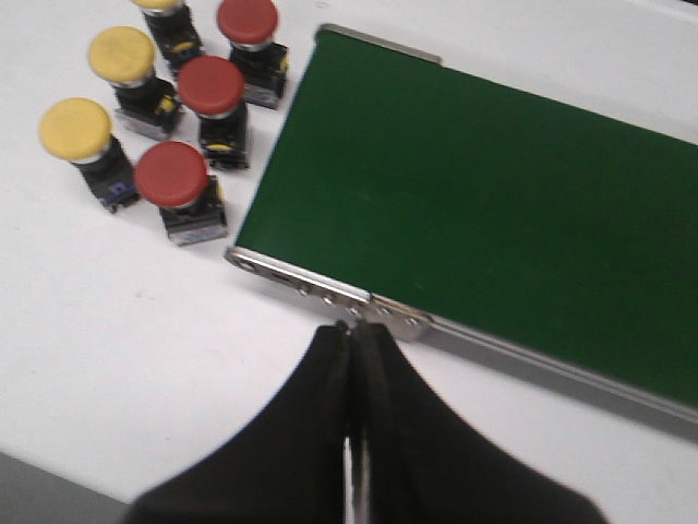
| farther object (the spot at column 221, row 217 | the spot at column 625, row 329) | spot at column 221, row 217 |
| the outer yellow button @ column 76, row 130 camera range (inches) | 11.5 |
| range to the spot at column 569, row 73 (inches) | 16.4 |
| depth reading for the spot at column 134, row 251 (inches) | 13.7 |
| camera-to-spot at column 389, row 45 distance (inches) | 13.0 |
| direct distance the spot at column 569, row 73–the outer yellow button @ column 76, row 130 (inches) | 13.7 |
| sensor-to-spot at column 231, row 105 distance (inches) | 12.0 |
